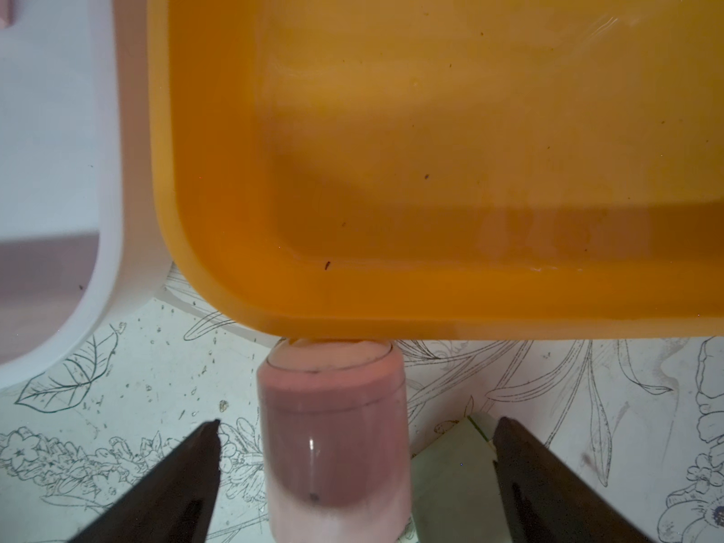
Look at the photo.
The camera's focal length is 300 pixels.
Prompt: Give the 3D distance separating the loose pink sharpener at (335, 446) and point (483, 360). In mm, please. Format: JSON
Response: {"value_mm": 126}

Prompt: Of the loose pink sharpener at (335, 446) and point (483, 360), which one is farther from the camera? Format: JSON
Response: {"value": "point (483, 360)"}

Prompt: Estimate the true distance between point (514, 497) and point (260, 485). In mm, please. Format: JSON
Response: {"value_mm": 151}

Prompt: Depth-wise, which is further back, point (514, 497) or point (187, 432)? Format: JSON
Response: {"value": "point (187, 432)"}

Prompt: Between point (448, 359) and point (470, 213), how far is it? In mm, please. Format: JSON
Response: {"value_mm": 84}

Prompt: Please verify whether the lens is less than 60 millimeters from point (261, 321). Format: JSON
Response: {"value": false}

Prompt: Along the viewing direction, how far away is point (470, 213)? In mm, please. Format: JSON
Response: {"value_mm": 185}

